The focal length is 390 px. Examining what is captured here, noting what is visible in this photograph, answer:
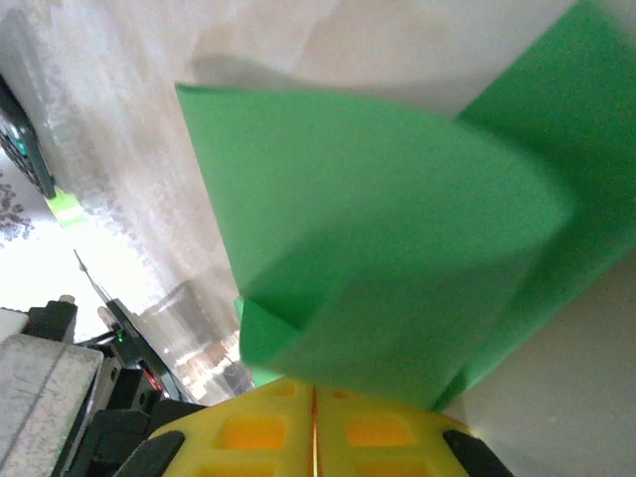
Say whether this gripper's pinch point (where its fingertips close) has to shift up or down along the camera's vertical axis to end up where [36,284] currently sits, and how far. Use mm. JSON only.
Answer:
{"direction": "down", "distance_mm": 35}

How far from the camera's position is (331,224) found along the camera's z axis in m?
0.066

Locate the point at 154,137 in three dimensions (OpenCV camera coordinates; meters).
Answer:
(-0.049, -0.031, 0.116)

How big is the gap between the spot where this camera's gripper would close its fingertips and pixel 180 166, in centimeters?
7.2

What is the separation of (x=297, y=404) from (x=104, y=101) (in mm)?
127

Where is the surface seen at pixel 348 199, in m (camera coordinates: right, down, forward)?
(0.005, -0.007, 0.061)

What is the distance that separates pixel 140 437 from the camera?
14.3cm

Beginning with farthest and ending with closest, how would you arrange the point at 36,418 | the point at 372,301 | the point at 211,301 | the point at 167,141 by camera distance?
the point at 211,301 → the point at 167,141 → the point at 36,418 → the point at 372,301

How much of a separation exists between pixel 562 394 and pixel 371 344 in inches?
1.30

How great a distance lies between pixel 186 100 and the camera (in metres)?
0.084

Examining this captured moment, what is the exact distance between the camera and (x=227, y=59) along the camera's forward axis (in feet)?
0.228

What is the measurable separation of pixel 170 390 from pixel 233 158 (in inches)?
15.05

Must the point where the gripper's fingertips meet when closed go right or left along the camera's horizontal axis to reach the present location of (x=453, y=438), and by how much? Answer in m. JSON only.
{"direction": "right", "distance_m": 0.021}

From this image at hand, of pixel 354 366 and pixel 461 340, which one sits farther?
pixel 354 366

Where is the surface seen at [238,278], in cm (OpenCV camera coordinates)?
(-2.1, 1.0, 10.5)

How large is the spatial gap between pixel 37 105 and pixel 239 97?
10.73 inches

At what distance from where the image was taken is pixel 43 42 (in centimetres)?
17.0

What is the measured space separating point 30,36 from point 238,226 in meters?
0.177

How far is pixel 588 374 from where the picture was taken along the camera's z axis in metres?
0.044

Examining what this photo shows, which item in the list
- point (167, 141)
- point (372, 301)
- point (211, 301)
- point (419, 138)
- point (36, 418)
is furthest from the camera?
point (211, 301)

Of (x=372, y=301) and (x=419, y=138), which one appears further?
(x=372, y=301)

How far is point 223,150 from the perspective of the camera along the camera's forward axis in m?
0.082

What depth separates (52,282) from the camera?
662mm

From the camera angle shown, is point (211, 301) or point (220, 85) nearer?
point (220, 85)

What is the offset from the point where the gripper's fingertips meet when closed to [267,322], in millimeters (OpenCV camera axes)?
(-13, -15, 4)

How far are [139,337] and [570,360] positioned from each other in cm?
47.4

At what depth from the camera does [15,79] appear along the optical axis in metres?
0.286
